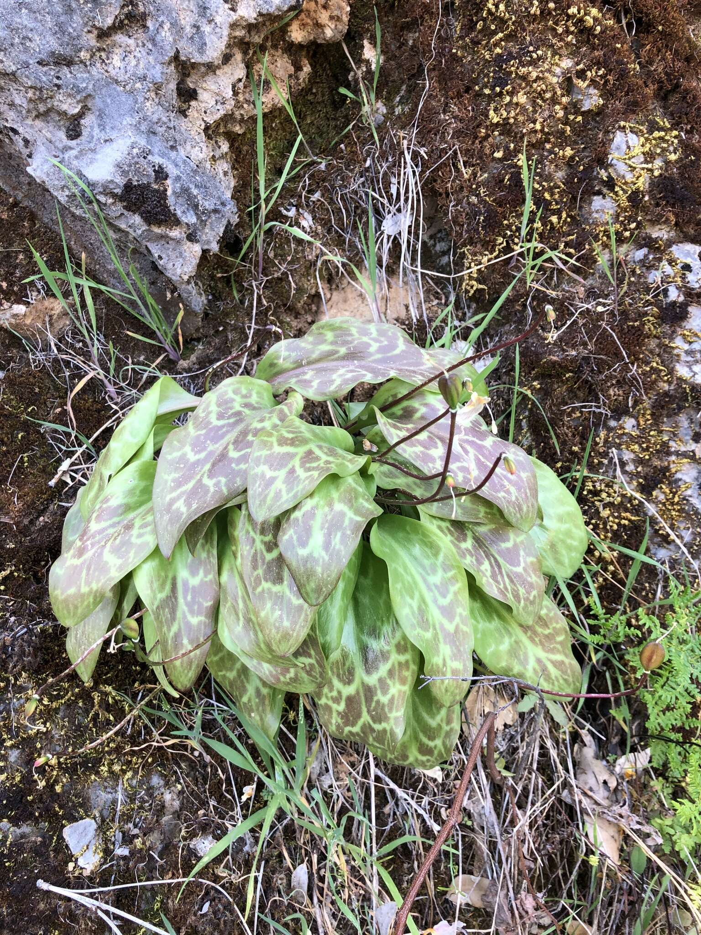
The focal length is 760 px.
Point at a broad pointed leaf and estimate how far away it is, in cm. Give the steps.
Position in the image: (349, 359)
Opposite edges: (258, 365), (456, 354)
Span in the image = sqrt((456 - 258)^2 + (365 - 354)^2) = 198 px
Real span ≈ 12.6 cm
Distance from the camera = focal length * real span / span in the image = 760 * 12.6 / 198 = 48.4 cm
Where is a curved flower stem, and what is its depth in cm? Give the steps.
Position in the image: (460, 365)
Opposite edges: (344, 426), (544, 316)
Span in the image = sqrt((544 - 344)^2 + (426 - 316)^2) = 228 px
Real span ≈ 11.5 cm
Distance from the camera = focal length * real span / span in the image = 760 * 11.5 / 228 = 38.3 cm
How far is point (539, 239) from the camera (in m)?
0.566
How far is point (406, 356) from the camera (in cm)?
47.4
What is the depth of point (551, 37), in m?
0.551
